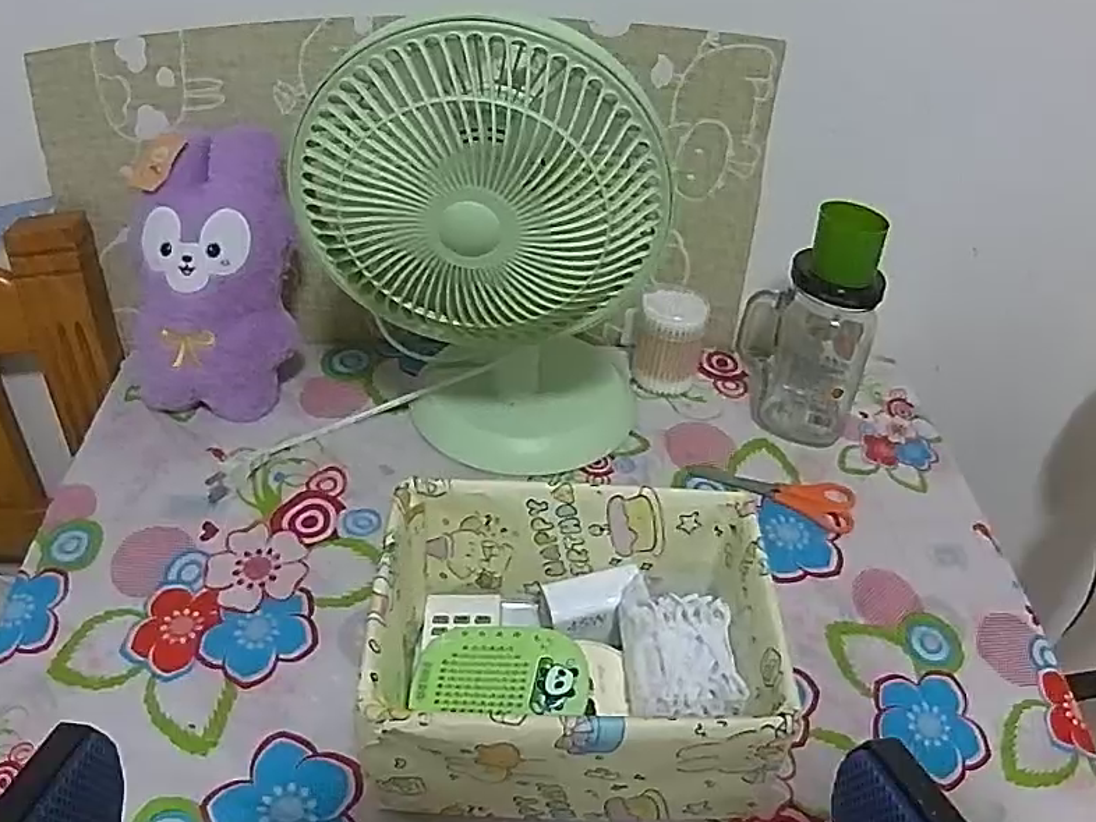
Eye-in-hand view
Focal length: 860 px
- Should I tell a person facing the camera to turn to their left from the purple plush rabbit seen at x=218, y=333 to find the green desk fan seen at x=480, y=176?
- Yes
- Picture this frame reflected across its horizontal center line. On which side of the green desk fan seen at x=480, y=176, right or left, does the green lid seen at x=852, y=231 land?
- Right
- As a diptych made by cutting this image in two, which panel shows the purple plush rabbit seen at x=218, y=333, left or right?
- Left
